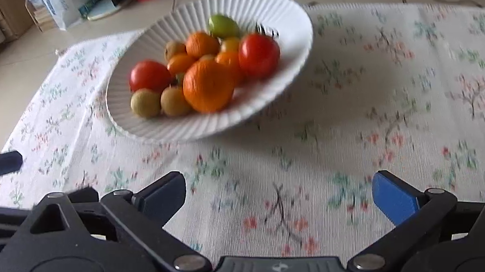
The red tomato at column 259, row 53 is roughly 33 mm across.
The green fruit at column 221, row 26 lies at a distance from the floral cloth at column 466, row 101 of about 250 mm.
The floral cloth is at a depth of 238 mm.
